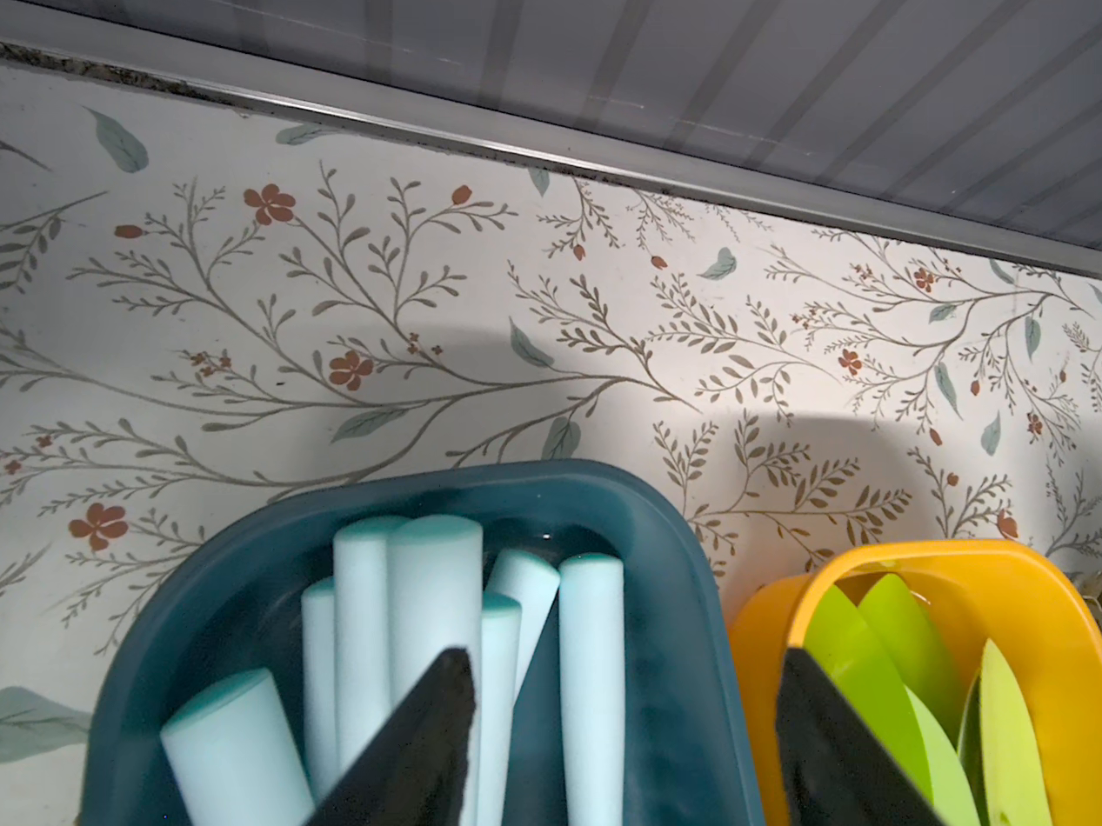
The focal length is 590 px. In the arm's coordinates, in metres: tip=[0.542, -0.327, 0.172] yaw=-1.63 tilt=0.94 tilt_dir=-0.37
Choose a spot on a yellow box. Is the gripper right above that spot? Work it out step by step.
Yellow box: at (1053, 617)
Spot straight below the gripper: (499, 650)
Error right in the image ≈ 0.241 m
Error up in the image ≈ 0.007 m
Image right, in the arm's axes = (cos(yaw), sin(yaw)) = (cos(-1.63), sin(-1.63)) = (-0.059, -0.998)
Image up, in the arm's axes = (-sin(yaw), cos(yaw)) = (0.998, -0.059)
Move = error right × image right + error up × image up = 0.241 × (-0.059, -0.998) + 0.007 × (0.998, -0.059) = (-0.007, -0.241) m
New position = tip + move = (0.542, -0.327) + (-0.007, -0.241) = (0.535, -0.568) m
Length of the move = √((-0.007)² + (-0.241)²) = 0.241 m
Lined up (within 0.02 m)? 0.241 ≥ 0.02, so no
